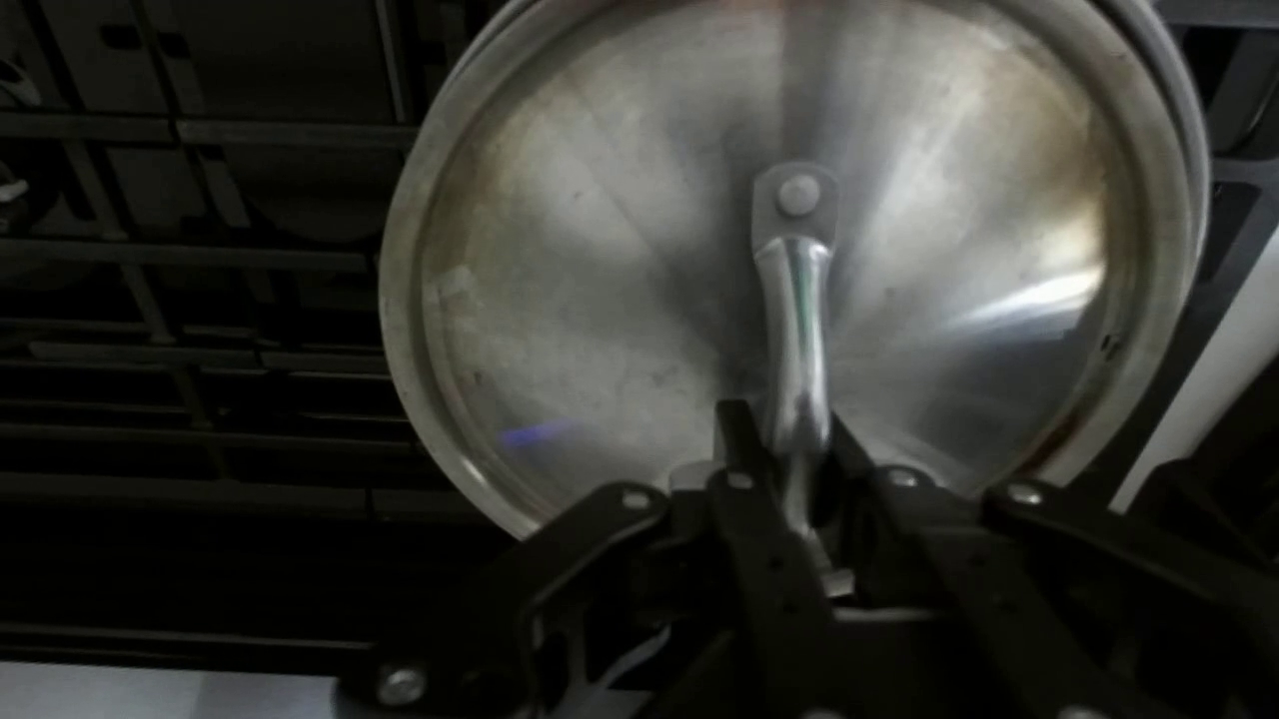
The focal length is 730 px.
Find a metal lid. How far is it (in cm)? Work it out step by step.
Pixel: (974, 108)
Opposite edges: (381, 282), (1192, 203)
Apparent size = √((1192 − 381)² + (282 − 203)²) = 815 px
True size ≈ 18.2 cm
Distance from the camera = focal length × true size / apparent size = 730 × 18.2 / 815 = 16.3 cm
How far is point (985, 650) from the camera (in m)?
0.079
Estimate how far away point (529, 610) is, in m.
0.094
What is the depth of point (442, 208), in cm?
16.9
